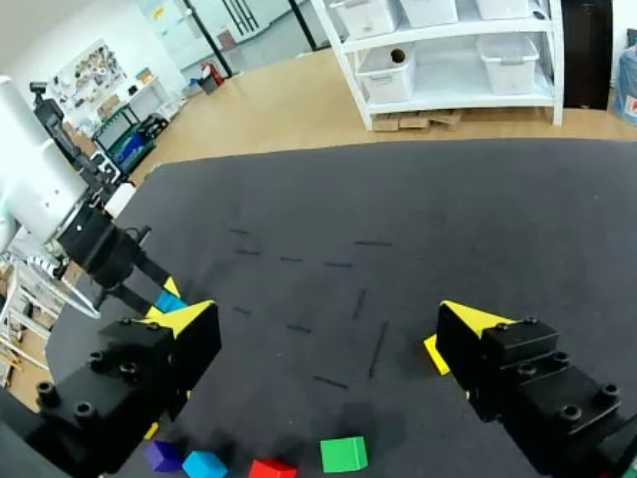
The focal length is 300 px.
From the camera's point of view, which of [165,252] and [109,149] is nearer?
[165,252]

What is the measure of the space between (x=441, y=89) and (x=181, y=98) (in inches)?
170.82

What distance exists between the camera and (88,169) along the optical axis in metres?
1.982

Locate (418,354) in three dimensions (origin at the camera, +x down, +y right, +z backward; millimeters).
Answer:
(107, 88, -250)

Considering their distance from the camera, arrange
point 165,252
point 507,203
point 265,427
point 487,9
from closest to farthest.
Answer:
point 265,427 < point 507,203 < point 165,252 < point 487,9

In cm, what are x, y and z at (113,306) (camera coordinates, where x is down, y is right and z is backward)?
(15.1, -41.4, -50.1)

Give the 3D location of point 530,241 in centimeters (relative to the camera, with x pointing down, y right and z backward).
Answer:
(0.9, 21.4, -25.4)

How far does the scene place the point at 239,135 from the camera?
2.540m

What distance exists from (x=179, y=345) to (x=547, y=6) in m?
1.705

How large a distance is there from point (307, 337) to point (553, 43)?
1538 millimetres

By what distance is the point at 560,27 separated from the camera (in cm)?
72.6

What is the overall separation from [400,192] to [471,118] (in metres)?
1.397

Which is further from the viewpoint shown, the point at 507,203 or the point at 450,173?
the point at 450,173

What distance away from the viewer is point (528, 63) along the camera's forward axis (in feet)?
3.232

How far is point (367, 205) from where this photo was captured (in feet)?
1.251

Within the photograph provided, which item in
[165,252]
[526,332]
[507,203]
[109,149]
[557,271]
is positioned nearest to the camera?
[526,332]

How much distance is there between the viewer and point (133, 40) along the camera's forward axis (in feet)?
11.032

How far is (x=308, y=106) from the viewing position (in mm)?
2302

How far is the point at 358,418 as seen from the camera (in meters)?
0.237

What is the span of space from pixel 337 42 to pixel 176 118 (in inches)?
144.96

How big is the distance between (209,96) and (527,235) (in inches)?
182.63

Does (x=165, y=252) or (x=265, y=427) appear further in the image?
(x=165, y=252)

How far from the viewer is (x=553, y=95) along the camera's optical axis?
1038mm
